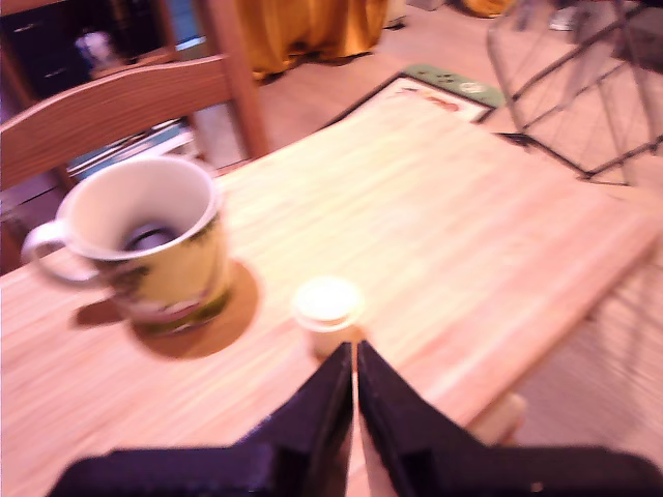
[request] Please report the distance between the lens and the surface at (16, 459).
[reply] 9.4 inches
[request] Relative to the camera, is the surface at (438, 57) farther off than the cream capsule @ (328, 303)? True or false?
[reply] true
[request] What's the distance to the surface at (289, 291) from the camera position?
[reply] 12.2 inches
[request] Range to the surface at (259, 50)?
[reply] 69.2 inches
